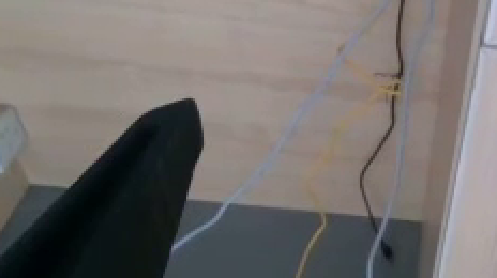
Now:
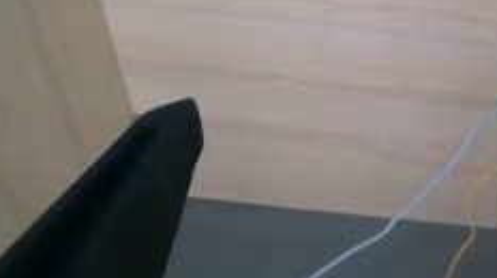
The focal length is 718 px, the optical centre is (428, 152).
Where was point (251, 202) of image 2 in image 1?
hidden
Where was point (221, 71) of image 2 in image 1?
[65, 58]
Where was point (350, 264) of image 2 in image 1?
[212, 251]
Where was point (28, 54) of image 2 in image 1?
out of view
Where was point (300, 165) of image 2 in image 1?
hidden
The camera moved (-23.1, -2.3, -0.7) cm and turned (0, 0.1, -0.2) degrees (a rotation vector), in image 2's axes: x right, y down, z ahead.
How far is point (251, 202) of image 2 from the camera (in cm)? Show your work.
In image 1: hidden, so can't triangulate
Estimated depth ≈ 126.7 cm
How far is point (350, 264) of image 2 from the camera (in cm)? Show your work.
In image 1: (212, 251)
Lens distortion: small
With the camera's turn undone = (212, 251) rotated by (0, -0.1, 0.2) degrees = (210, 250)
Parallax in x = 210 - 350 = -140 px
Pixels from centre = 210 - 428 = -218 px
Depth = (focal length · move right - pixels from centre · move ahead) / parallax = (718 · (-23.1) - (-218) · (-0.7)) / (-140) = (-16585.8 - 152.6) / (-140) = -16738.4 / (-140) = 119.6 cm
